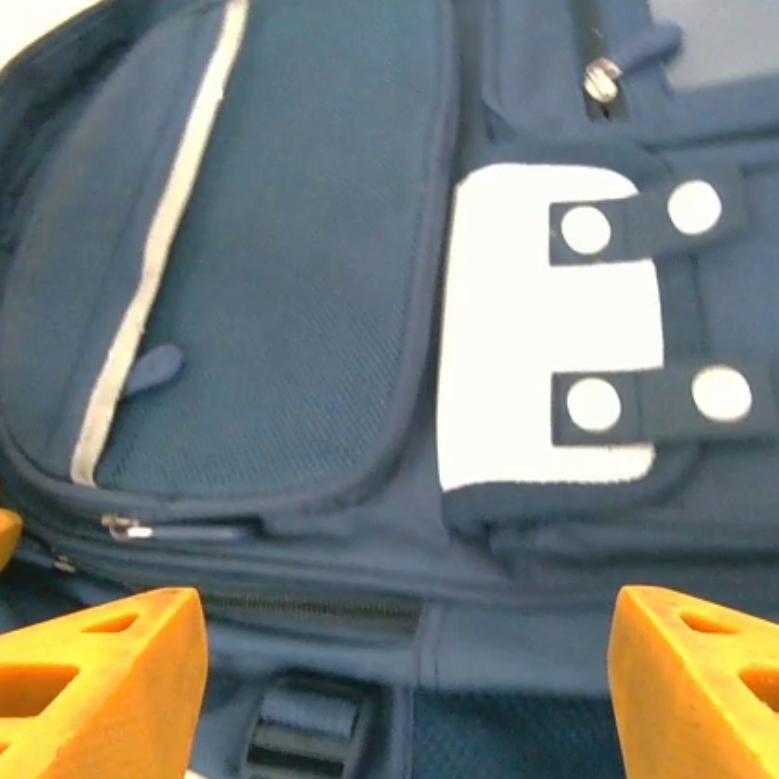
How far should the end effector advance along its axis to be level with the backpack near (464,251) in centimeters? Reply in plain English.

15.9 cm.

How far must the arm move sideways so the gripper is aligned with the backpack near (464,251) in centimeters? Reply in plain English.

Around 1.6 cm to the right.

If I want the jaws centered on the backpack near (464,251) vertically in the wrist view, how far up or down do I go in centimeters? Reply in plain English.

Offset is 0.2 cm up.

